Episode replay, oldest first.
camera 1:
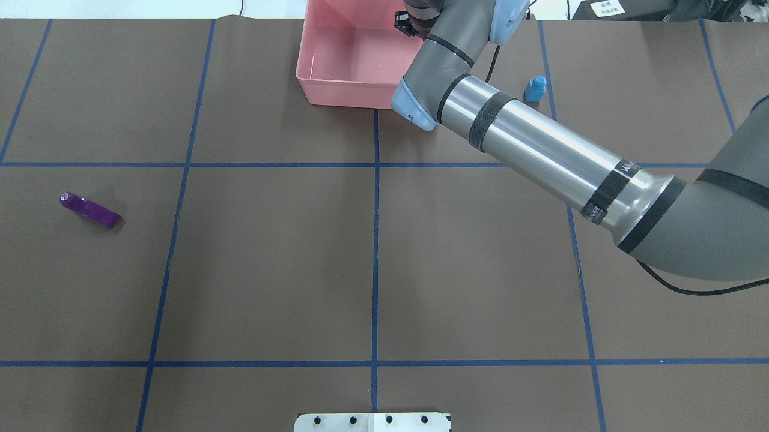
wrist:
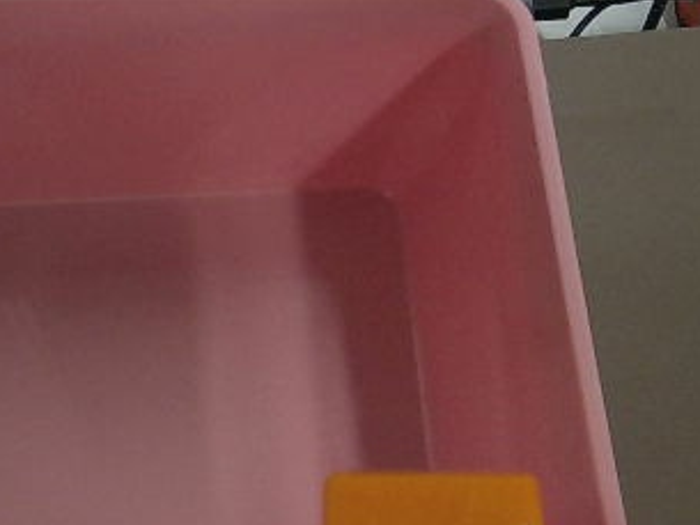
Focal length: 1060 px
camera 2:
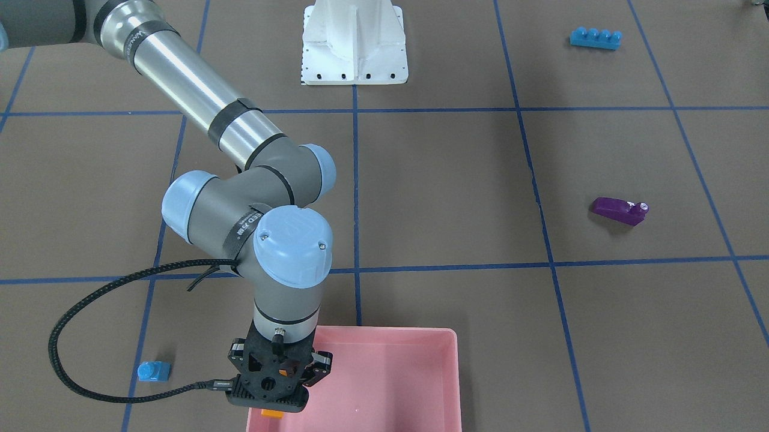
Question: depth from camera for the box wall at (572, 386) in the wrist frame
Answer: about 8.0 inches

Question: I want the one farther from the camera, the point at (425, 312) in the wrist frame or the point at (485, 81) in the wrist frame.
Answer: the point at (425, 312) in the wrist frame

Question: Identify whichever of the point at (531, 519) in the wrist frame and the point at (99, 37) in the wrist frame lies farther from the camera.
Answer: the point at (99, 37) in the wrist frame

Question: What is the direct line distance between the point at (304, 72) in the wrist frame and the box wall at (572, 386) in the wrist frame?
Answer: about 3.8 inches

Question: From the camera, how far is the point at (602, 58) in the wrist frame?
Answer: about 13.7 inches

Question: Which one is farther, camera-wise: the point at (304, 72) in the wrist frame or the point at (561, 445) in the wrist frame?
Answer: the point at (304, 72) in the wrist frame

